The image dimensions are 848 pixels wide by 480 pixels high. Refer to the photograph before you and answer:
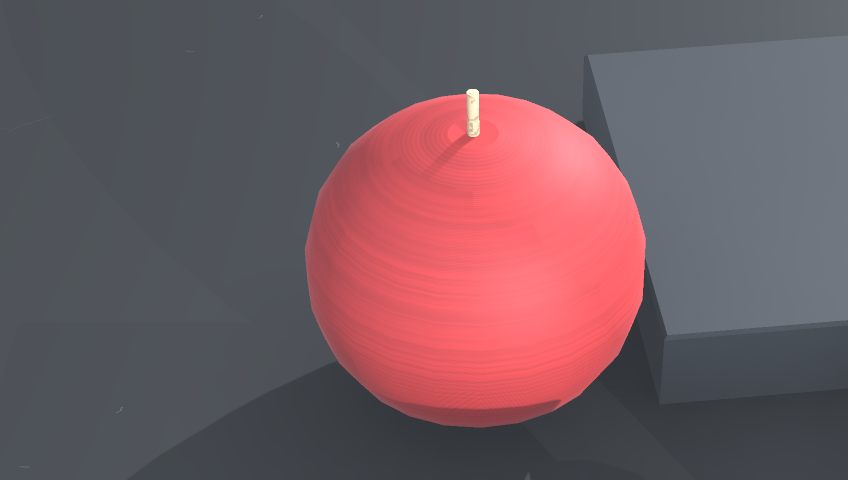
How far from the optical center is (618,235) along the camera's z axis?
391 millimetres

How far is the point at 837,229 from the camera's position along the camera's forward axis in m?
0.438

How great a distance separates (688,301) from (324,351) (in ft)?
0.278

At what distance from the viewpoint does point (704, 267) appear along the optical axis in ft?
1.407

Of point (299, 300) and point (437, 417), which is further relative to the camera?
point (299, 300)

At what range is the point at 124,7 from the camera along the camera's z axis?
1.836 feet

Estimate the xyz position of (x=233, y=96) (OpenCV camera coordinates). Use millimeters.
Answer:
(-52, -39, 523)

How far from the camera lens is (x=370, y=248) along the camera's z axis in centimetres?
38.3

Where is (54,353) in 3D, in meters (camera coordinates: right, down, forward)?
(-0.086, 0.026, 0.444)

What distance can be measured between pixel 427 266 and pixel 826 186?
0.394ft

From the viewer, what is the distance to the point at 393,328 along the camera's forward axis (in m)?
0.383

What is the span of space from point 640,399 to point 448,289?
7.0 centimetres

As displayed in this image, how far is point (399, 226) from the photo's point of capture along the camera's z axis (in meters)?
0.381

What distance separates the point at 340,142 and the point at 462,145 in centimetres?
12.0

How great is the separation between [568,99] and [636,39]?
1.39 inches

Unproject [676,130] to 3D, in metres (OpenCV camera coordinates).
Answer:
(0.062, -0.027, 0.469)

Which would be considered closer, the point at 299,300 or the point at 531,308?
the point at 531,308

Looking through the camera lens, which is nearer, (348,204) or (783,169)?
(348,204)

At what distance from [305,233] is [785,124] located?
4.78 inches

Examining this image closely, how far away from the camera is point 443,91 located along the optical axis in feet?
1.711

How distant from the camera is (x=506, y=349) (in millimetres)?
381
